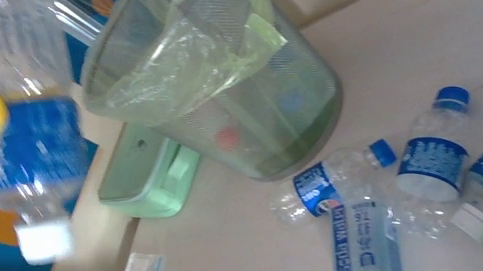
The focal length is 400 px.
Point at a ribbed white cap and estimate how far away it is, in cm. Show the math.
Pixel: (47, 240)
Endpoints: (19, 246), (72, 238)
Apparent size = √((72 − 19)² + (246 − 238)²) = 54 px
Actual size ≈ 3.0 cm
Depth = focal length × actual size ÷ apparent size = 400 × 3.0 ÷ 54 = 22.2 cm
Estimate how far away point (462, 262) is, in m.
0.355
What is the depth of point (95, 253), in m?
0.862
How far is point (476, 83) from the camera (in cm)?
41.6
